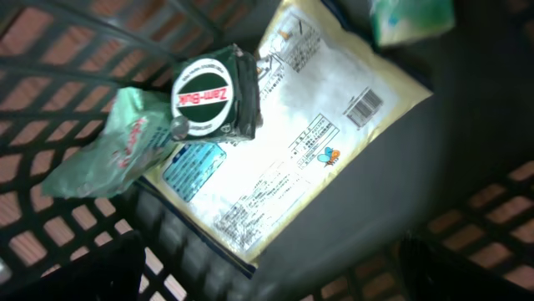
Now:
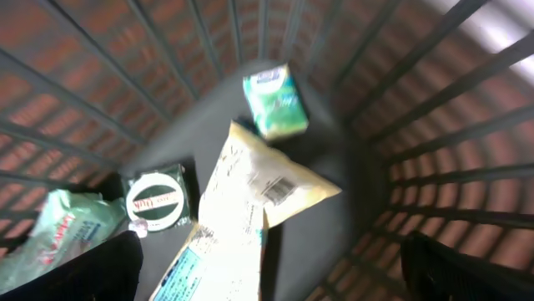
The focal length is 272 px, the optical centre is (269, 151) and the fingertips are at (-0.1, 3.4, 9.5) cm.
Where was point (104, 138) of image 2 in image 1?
[171, 23]
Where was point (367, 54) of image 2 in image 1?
out of view
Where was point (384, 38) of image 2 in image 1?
out of view
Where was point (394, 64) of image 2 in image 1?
out of view
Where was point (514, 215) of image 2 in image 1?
out of view
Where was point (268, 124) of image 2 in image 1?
[394, 20]
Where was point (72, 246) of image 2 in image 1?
[145, 152]
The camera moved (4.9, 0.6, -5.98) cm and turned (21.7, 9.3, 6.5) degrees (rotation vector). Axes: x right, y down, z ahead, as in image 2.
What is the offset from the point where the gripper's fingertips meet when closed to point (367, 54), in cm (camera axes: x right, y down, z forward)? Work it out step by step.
Same point in image 1: out of view, so can't triangulate
Estimated depth: about 21.8 cm
Right of the camera = (x - centre x) * depth / focal length = (367 - 269) * 21.8 / 272 = 7.9 cm
Down from the camera = (y - centre y) * depth / focal length = (54 - 151) * 21.8 / 272 = -7.8 cm
From the fingertips = (right, down, depth) - fingertips = (7.9, -7.8, 21.8) - (-0.1, 3.4, 9.5) = (8.0, -11.2, 12.3) cm
Is that point where the fingertips would close? no
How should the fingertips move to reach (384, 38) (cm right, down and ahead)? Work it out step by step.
Same point in image 1: out of view, so can't triangulate
Estimated depth: about 19.5 cm
Right of the camera = (x - centre x) * depth / focal length = (384 - 269) * 19.5 / 272 = 8.2 cm
Down from the camera = (y - centre y) * depth / focal length = (38 - 151) * 19.5 / 272 = -8.1 cm
From the fingertips = (right, down, depth) - fingertips = (8.2, -8.1, 19.5) - (-0.1, 3.4, 9.5) = (8.3, -11.5, 10.0) cm
Is that point where the fingertips would close? no
